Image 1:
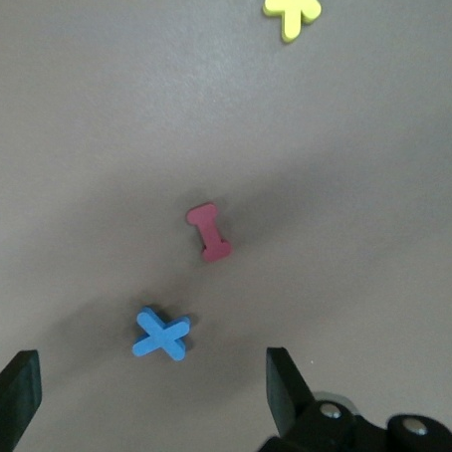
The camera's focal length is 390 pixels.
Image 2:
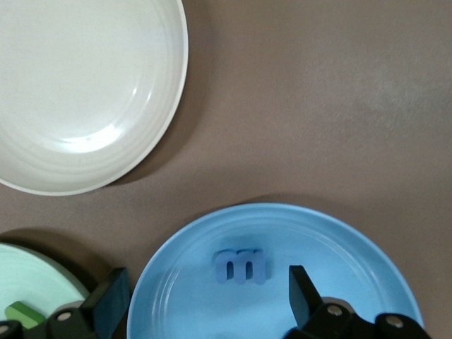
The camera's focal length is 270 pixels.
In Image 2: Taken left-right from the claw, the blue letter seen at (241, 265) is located 0.02 metres to the right.
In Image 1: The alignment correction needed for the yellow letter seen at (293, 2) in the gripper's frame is 0.07 metres to the right and 0.16 metres up.
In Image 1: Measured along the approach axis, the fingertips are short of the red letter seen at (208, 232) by 0.06 metres.
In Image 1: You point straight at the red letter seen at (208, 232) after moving 0.03 metres to the right and 0.04 metres up.
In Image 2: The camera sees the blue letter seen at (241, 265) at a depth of 0.20 metres.
